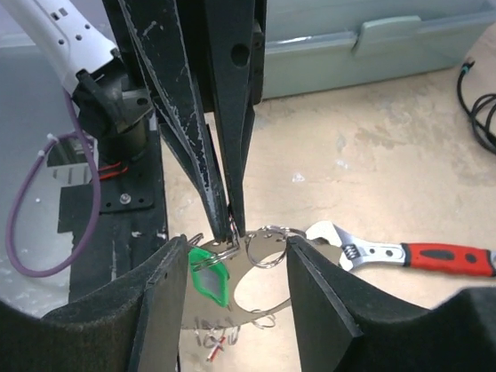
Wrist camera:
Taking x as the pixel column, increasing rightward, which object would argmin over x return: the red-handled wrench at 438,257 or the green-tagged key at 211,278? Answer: the green-tagged key
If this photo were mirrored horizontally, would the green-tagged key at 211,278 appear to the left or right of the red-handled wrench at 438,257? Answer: right
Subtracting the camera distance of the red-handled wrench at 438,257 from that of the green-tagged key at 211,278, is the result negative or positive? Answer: negative
